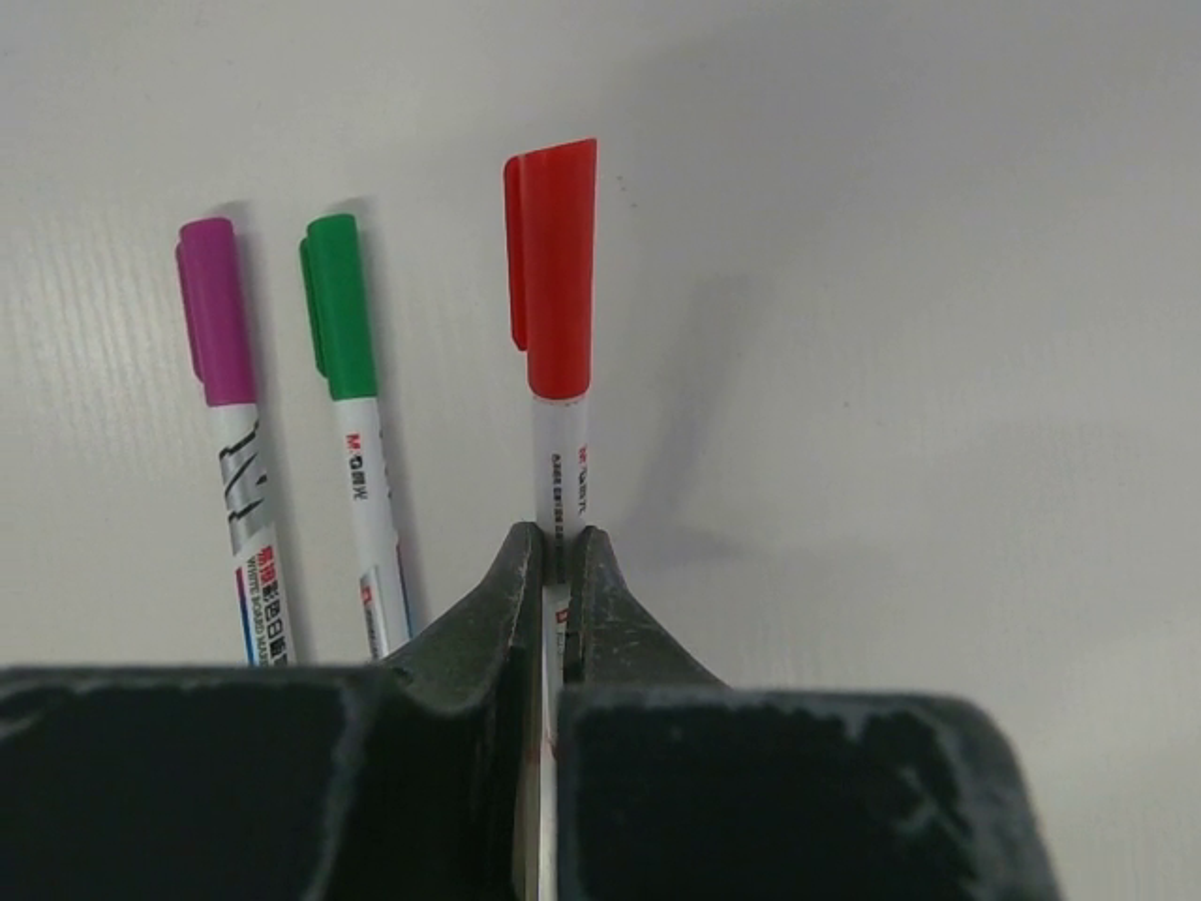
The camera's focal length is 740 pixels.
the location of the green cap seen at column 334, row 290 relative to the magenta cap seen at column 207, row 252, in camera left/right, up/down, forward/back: 2.8 cm to the right, 0.8 cm down and 0.3 cm forward
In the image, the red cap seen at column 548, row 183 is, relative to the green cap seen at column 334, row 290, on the right.
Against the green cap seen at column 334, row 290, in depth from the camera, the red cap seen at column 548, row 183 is closer.
